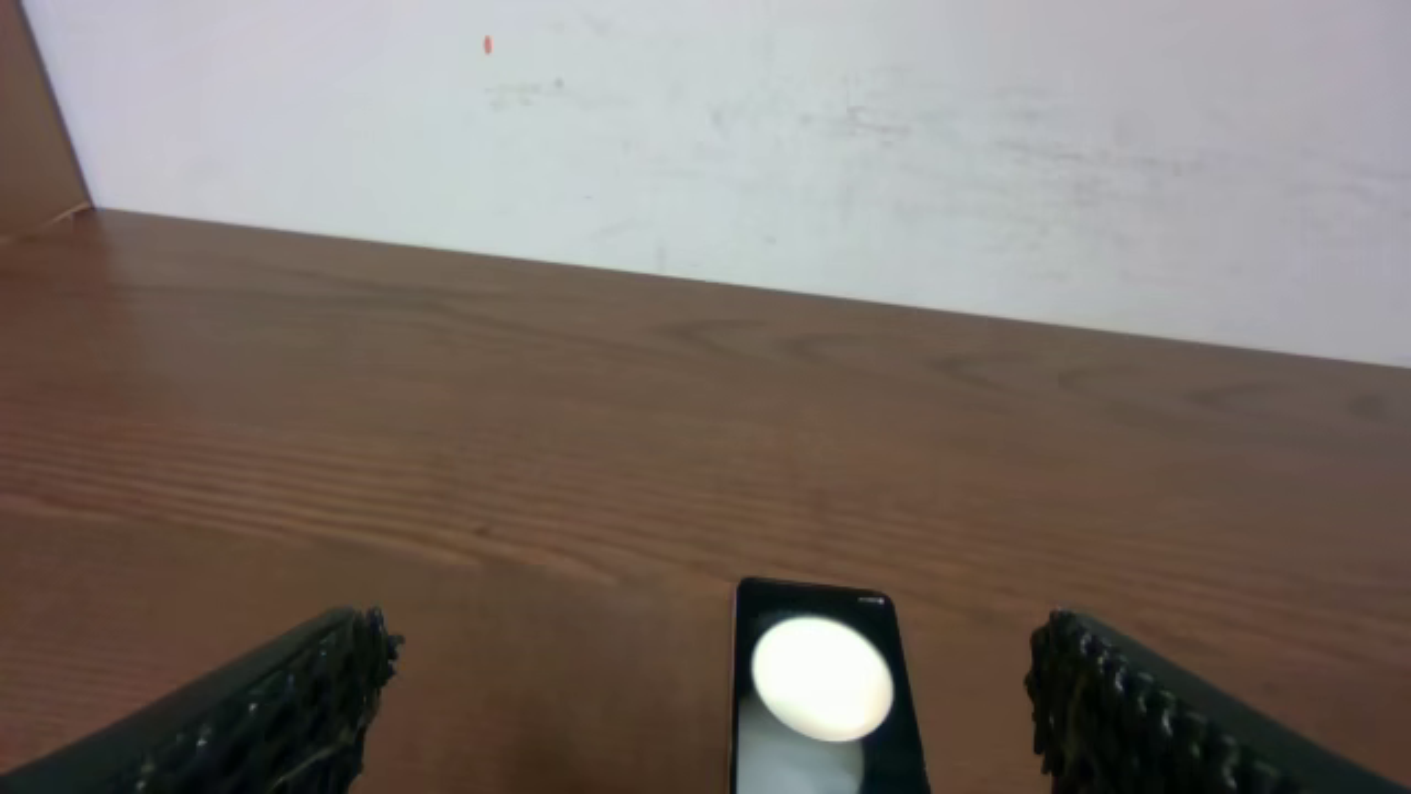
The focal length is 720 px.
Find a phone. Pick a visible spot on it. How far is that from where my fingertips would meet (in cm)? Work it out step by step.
Where the fingertips would meet: pixel (702, 651), depth ≈ 9.5 cm
Phone: pixel (825, 735), depth ≈ 25.5 cm
Ahead = object depth - fingertip depth = 25.5 - 9.5 = 16.0 cm
Right of the fingertips ≈ 4.2 cm
Down from the fingertips ≈ 8.7 cm
Straight-line distance = √(ahead² + right² + down²) = √(16.0² + 4.2² + 8.7²) = 18.7 cm
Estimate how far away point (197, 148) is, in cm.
57.1
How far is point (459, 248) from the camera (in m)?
0.606
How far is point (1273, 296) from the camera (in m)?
0.600
